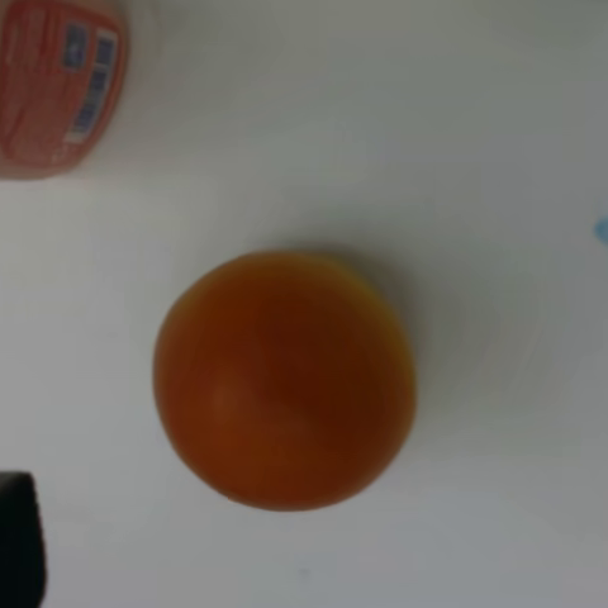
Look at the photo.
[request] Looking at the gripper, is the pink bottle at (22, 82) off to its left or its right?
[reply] left
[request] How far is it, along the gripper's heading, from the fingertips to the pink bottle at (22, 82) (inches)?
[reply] 3 inches
